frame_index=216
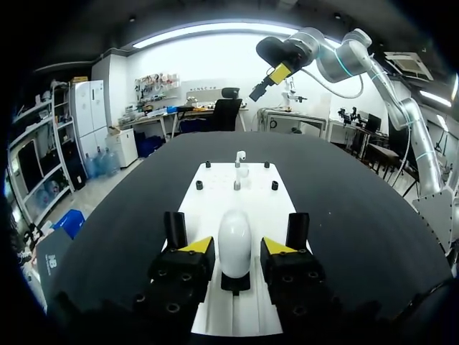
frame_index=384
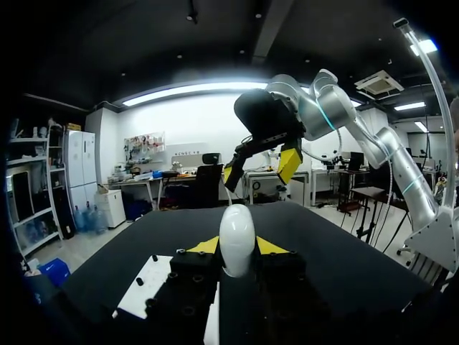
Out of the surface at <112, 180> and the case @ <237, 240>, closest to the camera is the case @ <237, 240>.
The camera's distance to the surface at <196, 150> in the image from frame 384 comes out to 2967 mm.
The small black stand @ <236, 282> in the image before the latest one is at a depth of 90 mm.
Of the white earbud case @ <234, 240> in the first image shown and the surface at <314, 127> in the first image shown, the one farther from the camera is the surface at <314, 127> in the first image shown.
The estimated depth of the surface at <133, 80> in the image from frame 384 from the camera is 2137 mm.
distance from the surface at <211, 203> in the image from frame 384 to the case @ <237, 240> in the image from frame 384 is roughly 2145 mm
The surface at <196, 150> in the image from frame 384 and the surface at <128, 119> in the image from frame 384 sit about 2058 mm from each other.
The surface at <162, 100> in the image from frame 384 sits 2795 mm from the camera.
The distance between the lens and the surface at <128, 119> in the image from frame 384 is 2758 mm.
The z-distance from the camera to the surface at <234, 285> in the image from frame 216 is 89 mm.
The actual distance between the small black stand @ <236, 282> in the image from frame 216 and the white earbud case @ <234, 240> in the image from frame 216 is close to 33 mm.
